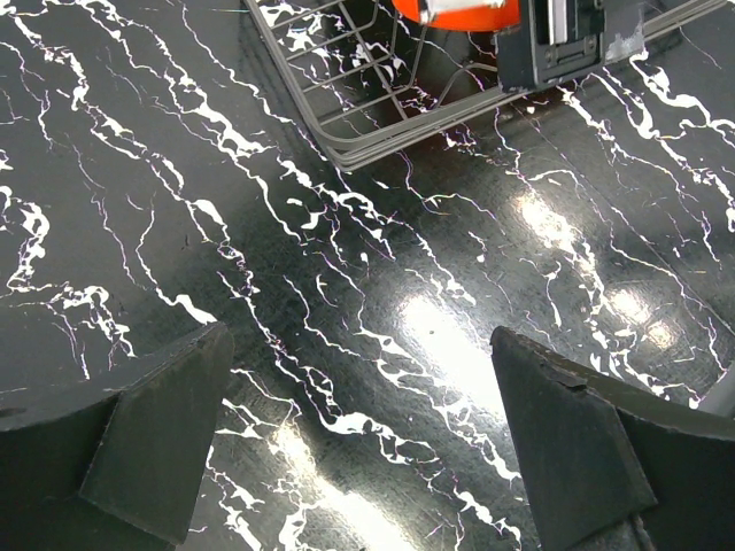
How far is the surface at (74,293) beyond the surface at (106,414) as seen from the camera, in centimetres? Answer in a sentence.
The camera's distance to the surface at (74,293) is greater than its distance to the surface at (106,414) by 24.7 centimeters.
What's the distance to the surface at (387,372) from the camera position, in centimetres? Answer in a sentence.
In this image, the depth of the surface at (387,372) is roughly 32.6 centimeters.
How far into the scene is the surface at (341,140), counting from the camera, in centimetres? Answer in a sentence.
The surface at (341,140) appears at a camera distance of 34.9 centimeters.
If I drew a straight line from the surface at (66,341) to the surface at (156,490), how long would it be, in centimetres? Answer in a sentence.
The surface at (66,341) and the surface at (156,490) are 28.2 centimeters apart.
